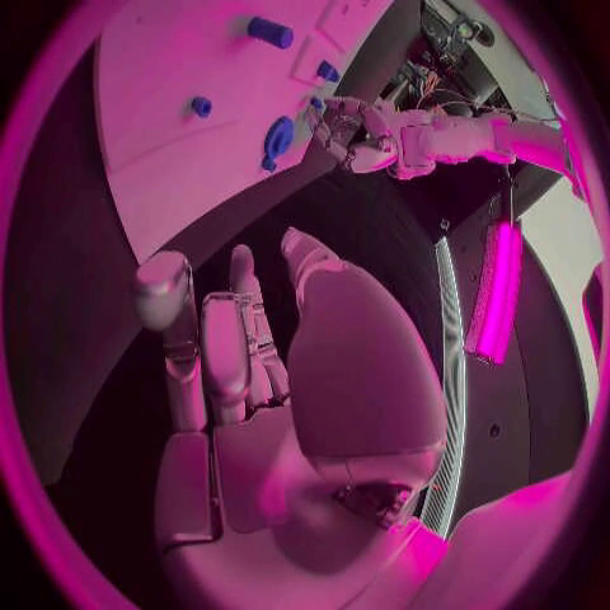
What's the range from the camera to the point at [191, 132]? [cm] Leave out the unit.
11.0
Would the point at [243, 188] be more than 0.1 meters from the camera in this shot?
Yes.
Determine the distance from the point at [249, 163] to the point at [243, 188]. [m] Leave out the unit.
0.041
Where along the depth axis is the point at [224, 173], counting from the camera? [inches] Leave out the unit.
7.6
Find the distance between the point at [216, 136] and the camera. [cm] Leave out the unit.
13.9
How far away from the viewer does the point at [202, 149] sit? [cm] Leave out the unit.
13.6
